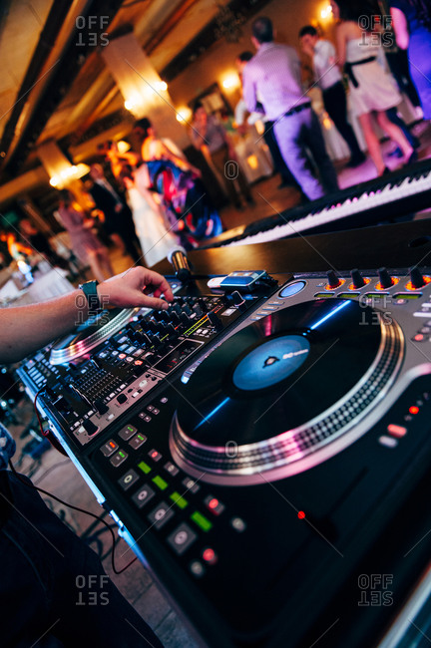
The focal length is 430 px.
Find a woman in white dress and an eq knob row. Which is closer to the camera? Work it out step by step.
Woman in white dress: pixel (142, 205), depth ≈ 425.9 cm
Eq knob row: pixel (382, 280), depth ≈ 70.3 cm
Comparison: 70.3 < 425.9
Closer: eq knob row
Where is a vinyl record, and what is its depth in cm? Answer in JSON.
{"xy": [285, 385], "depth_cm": 59.0}
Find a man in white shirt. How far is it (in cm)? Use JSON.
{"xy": [288, 110], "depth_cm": 320.9}
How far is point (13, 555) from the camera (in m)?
0.719
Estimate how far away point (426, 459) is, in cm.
48.4
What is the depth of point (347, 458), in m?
0.507
